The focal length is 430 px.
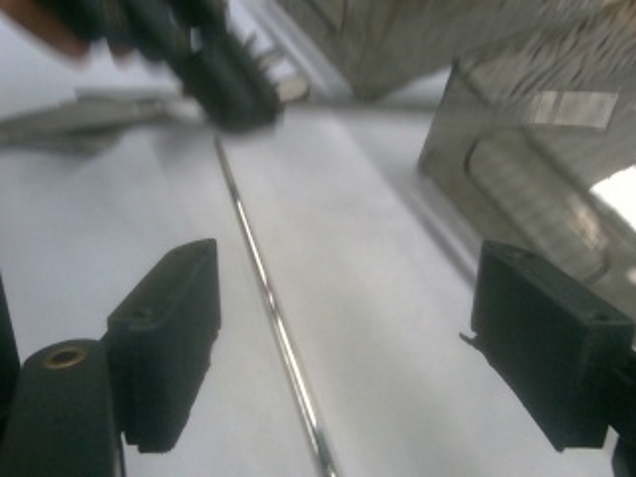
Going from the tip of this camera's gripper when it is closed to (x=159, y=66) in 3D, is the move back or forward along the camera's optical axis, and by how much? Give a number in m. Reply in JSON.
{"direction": "forward", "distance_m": 0.037}

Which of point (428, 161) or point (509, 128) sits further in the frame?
point (428, 161)

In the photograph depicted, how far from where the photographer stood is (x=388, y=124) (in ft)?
0.97

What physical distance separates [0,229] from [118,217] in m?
0.06

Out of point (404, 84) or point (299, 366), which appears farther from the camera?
point (404, 84)

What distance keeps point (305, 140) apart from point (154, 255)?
0.396ft

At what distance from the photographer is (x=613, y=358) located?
0.07m

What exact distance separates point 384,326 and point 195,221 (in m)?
0.12

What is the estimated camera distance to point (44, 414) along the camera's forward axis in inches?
2.09

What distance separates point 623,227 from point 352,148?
0.520 feet

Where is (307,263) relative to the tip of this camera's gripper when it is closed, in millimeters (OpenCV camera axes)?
(-12, 7, 127)

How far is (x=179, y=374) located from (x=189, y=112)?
24.9 cm

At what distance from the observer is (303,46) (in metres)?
0.33

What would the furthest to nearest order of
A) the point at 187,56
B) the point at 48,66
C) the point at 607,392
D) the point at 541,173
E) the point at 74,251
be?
1. the point at 48,66
2. the point at 74,251
3. the point at 541,173
4. the point at 187,56
5. the point at 607,392

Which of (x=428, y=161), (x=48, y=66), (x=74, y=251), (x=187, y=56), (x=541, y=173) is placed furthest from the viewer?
(x=48, y=66)

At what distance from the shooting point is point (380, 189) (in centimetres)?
26.8

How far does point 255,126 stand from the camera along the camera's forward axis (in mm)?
167

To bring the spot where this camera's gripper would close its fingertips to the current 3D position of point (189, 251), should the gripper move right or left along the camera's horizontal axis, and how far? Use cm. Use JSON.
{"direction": "left", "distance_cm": 3.4}

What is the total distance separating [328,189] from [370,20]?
0.10m

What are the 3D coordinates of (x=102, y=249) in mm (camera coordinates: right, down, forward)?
(-119, 6, 236)

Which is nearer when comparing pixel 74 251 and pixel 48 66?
pixel 74 251

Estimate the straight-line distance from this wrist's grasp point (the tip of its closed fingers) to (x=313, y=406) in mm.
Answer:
116

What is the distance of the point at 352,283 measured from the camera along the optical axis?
0.773ft

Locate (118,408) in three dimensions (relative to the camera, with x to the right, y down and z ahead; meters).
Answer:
(-0.032, 0.027, 0.067)

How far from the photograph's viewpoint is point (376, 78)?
292 millimetres

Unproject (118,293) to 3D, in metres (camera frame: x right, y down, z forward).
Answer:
(-0.105, 0.029, 0.224)

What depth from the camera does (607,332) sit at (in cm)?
6.8
